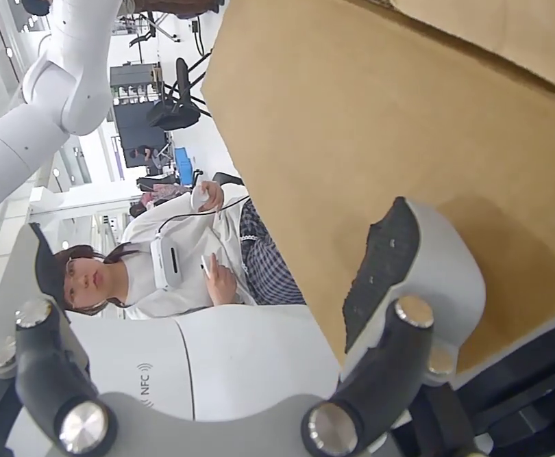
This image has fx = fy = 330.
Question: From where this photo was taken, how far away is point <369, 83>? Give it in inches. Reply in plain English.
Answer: Point <369, 83> lies at roughly 5.8 inches from the camera.

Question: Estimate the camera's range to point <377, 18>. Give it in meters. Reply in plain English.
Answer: Looking through the camera, point <377, 18> is about 0.146 meters away.

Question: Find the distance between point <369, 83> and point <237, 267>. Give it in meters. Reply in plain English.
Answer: The direct distance between point <369, 83> and point <237, 267> works out to 0.849 meters.

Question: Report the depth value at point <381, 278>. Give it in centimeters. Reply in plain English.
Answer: The distance from the camera to point <381, 278> is 9.2 centimeters.

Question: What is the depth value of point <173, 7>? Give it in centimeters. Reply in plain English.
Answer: The distance between the lens and point <173, 7> is 238.2 centimeters.

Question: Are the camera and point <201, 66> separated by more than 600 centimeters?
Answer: No.

